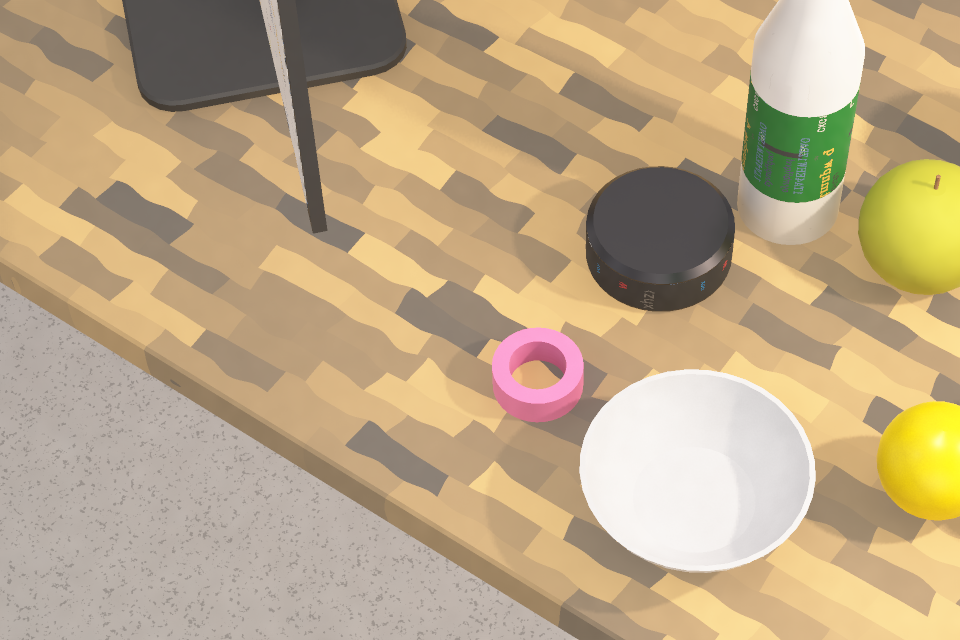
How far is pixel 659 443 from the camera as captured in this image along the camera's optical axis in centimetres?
121.7

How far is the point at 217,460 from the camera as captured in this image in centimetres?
232.4

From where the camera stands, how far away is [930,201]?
122.9 centimetres

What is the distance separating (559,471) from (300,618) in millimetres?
1044

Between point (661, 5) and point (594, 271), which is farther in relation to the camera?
point (661, 5)

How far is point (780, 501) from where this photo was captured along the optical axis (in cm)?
118.6

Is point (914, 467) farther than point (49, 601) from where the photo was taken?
No

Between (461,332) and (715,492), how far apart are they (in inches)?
6.96

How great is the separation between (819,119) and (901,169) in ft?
0.231

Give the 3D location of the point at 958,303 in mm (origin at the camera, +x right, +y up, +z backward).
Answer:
(274, 9, -1275)

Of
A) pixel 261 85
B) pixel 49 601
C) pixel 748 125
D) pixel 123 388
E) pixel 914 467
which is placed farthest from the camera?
pixel 123 388

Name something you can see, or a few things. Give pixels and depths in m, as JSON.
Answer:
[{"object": "can", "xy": [659, 238], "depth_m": 1.264}, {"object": "ball", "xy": [923, 460], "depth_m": 1.150}]

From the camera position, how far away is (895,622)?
115.9 centimetres

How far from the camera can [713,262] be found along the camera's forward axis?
49.44 inches

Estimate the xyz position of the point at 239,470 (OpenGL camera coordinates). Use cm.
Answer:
(-25.0, -15.6, -231.6)

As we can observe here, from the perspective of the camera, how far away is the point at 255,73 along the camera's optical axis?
1.377 m

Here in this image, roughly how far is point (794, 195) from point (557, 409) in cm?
18.4

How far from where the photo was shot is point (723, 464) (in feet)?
3.979
